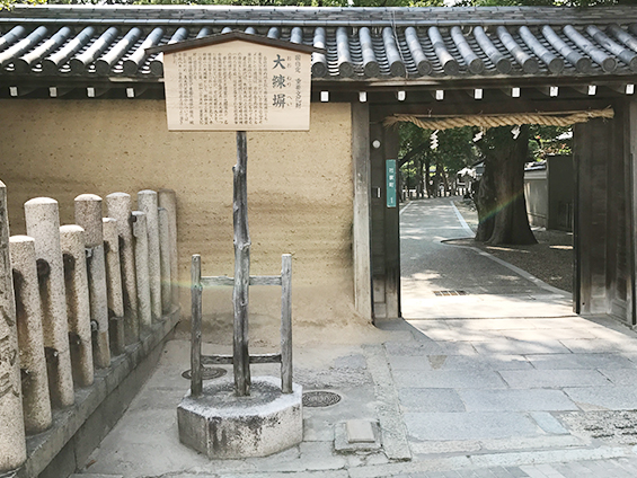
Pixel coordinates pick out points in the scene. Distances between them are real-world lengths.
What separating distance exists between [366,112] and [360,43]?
3.63 ft

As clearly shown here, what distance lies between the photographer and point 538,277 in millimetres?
13600

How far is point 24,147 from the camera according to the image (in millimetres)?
8223

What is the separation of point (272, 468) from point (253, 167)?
4.74m

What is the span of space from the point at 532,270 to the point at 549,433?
997 cm

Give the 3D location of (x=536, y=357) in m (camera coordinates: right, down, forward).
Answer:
(2.69, 1.47, 7.40)

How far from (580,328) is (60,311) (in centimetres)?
715

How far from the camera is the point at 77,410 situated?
445 cm

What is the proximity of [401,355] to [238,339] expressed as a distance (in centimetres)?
288

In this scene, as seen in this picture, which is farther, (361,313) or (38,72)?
(361,313)

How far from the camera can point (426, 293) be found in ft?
38.9

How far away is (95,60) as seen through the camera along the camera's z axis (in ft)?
24.3

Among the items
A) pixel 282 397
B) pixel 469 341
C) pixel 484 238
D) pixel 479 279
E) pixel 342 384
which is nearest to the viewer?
pixel 282 397

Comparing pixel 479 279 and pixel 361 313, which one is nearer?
pixel 361 313

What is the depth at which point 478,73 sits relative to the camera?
745 centimetres

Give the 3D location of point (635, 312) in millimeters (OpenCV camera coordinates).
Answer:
(4504, 1050, 8520)

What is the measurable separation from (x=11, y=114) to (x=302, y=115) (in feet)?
16.4

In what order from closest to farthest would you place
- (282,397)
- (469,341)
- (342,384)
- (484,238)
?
(282,397) → (342,384) → (469,341) → (484,238)

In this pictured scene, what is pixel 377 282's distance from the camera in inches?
361

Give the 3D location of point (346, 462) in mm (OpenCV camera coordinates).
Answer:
(225, 1786, 4778)

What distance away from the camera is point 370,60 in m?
7.58

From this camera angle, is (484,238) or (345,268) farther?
(484,238)

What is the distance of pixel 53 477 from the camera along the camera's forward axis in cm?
421
